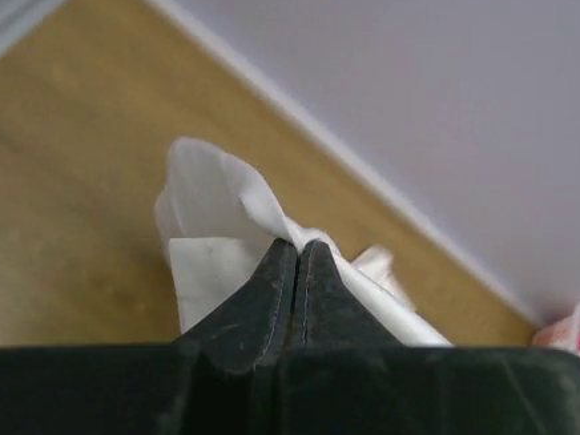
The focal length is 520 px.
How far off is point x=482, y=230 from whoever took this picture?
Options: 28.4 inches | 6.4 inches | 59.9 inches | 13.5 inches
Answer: 28.4 inches
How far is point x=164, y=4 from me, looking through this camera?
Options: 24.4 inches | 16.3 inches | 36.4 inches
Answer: 24.4 inches
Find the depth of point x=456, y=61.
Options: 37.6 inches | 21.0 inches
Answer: 21.0 inches
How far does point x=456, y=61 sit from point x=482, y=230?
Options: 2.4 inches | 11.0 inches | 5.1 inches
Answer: 11.0 inches
